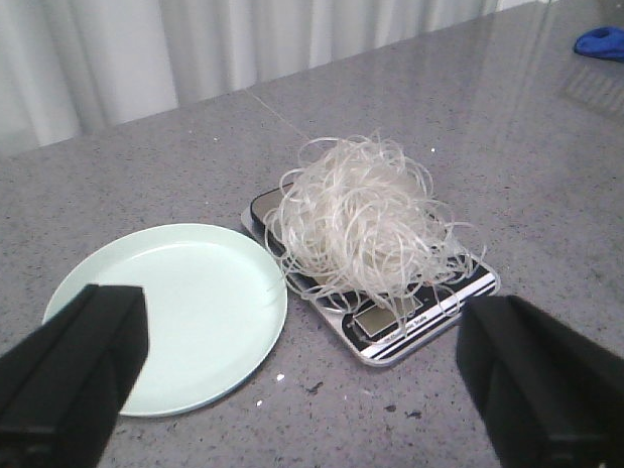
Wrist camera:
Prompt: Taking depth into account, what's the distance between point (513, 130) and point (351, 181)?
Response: ~36.5 cm.

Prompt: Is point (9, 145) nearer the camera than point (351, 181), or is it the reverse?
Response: Point (351, 181).

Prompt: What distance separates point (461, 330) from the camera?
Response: ~10.6 cm.

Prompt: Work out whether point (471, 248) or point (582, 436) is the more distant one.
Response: Point (471, 248).

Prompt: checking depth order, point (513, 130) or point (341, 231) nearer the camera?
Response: Point (341, 231).

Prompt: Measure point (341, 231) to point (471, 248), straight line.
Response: ~17.6 cm.

